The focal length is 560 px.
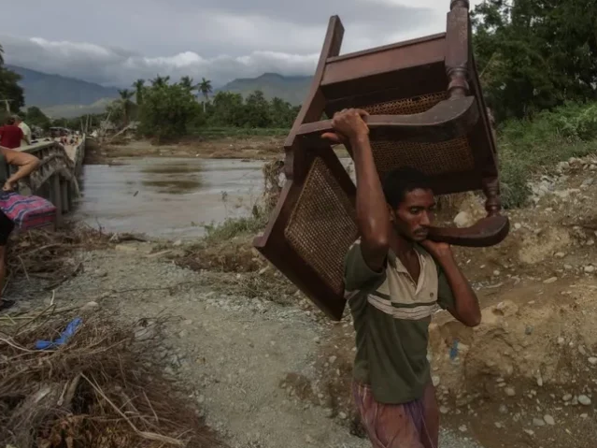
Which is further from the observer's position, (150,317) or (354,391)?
(150,317)

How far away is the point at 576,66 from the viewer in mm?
15003

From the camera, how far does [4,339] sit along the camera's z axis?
326 cm

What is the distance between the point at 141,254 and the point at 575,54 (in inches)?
523

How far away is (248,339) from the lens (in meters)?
3.94

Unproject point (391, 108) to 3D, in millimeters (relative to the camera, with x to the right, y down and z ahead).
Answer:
(330, -405, 1940)

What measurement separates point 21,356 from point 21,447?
2.29ft

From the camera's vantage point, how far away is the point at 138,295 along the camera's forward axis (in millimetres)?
4830

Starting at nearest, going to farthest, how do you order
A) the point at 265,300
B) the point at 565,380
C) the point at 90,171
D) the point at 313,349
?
the point at 565,380, the point at 313,349, the point at 265,300, the point at 90,171

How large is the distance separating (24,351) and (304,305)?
213cm

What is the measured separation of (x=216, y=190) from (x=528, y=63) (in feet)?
33.2

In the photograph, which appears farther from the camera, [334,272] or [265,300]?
[265,300]

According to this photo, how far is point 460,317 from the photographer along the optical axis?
1.86m

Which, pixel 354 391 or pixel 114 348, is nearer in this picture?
pixel 354 391

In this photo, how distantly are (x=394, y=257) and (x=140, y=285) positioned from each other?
150 inches

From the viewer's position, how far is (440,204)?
16.6 ft

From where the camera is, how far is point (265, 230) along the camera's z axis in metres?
1.73

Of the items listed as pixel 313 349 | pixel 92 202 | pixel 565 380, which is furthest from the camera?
pixel 92 202

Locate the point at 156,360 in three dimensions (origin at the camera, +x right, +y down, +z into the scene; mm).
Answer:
(-909, 877, 3633)

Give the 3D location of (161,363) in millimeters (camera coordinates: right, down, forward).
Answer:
(-875, 891, 3617)

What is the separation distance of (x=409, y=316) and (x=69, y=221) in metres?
10.2

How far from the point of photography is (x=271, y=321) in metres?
4.27

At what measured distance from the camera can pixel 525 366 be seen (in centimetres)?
320
